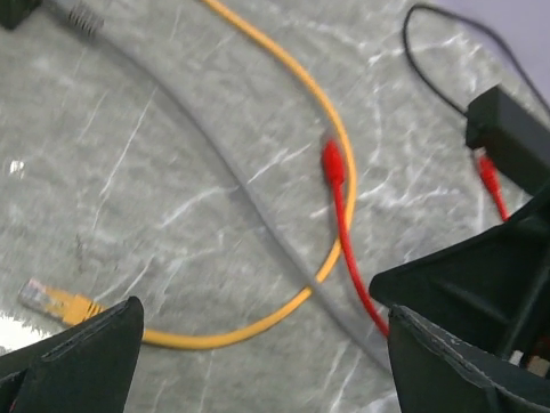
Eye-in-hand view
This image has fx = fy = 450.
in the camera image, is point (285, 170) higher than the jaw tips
Yes.
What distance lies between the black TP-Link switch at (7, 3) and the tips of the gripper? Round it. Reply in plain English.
21 cm from the fingertips.
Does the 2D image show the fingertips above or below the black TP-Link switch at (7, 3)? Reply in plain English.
In the 2D image, the fingertips are below the black TP-Link switch at (7, 3).
